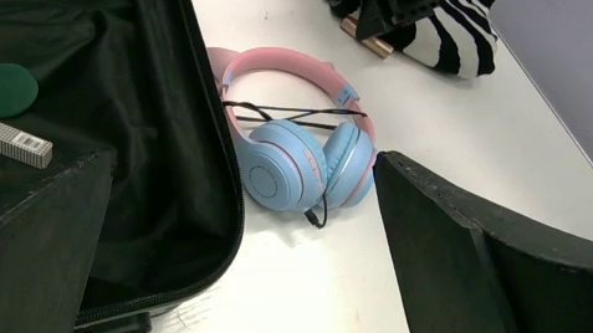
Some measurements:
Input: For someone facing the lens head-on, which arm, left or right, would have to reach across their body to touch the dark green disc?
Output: left
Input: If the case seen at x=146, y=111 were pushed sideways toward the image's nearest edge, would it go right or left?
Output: left
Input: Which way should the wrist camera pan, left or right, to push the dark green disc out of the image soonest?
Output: right
